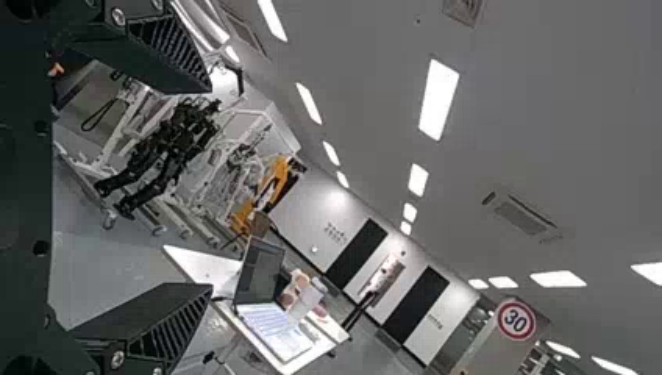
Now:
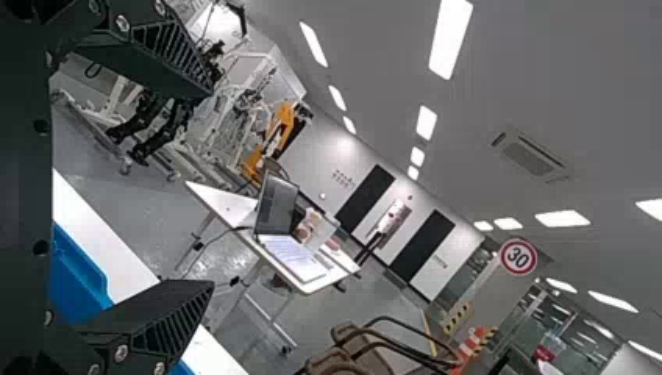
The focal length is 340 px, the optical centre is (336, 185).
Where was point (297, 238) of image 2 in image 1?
[281, 305]
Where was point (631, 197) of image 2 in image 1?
[627, 260]
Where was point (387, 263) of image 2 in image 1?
[381, 322]
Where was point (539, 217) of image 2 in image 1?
[534, 277]
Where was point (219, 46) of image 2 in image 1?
[216, 104]
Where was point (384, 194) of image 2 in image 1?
[377, 249]
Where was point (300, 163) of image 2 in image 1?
[292, 216]
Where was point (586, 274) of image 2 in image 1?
[587, 337]
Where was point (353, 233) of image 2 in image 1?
[345, 289]
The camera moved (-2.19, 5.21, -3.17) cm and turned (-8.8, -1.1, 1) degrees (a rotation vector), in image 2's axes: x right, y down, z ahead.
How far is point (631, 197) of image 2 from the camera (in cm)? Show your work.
In image 1: (627, 260)
Lens distortion: small
Corrected for the turn = (627, 260) rotated by (8.8, 1.1, -1) degrees = (633, 202)
Parallax in y = 202 - 197 = 5 px, too small to triangulate
Depth by eye ≈ 330.8 cm
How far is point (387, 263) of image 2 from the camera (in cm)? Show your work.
In image 1: (381, 322)
Lens distortion: small
Corrected for the turn = (381, 322) rotated by (8.8, 1.1, -1) degrees = (387, 264)
Parallax in y = 264 - 263 = 1 px, too small to triangulate
Depth by eye ≈ 828.3 cm
